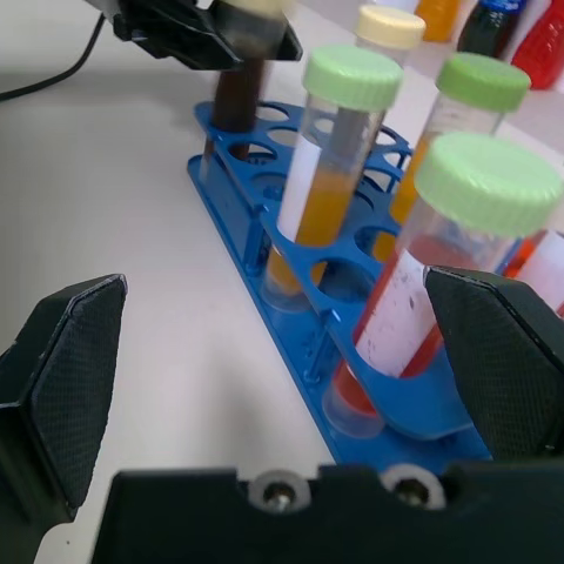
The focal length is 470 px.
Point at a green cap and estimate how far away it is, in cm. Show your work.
Location: (481, 181)
Endpoints: (426, 154), (548, 215)
Size in the image = sqrt((548 - 426)**2 + (215 - 154)**2) = 136 px
Physical size ~ 3.2 cm
Depth = focal length * physical size / size in the image = 470 * 3.2 / 136 = 11.1 cm
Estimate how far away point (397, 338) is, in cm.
14.4
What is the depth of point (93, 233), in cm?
24.0
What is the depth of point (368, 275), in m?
0.19
